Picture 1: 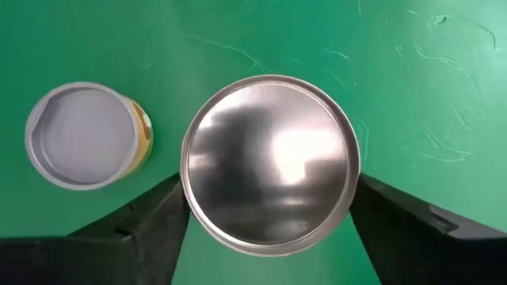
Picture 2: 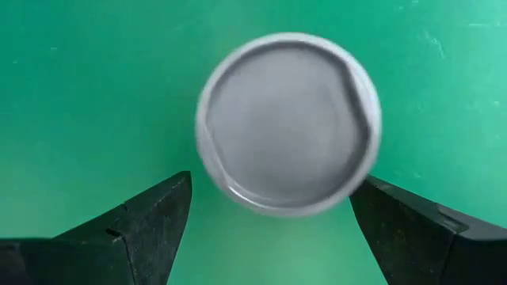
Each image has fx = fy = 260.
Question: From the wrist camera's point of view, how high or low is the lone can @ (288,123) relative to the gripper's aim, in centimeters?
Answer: up by 2.9

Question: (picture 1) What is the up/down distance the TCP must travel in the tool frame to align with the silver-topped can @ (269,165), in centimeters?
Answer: up by 1.0

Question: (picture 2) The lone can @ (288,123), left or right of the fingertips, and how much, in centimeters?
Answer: right by 0.3

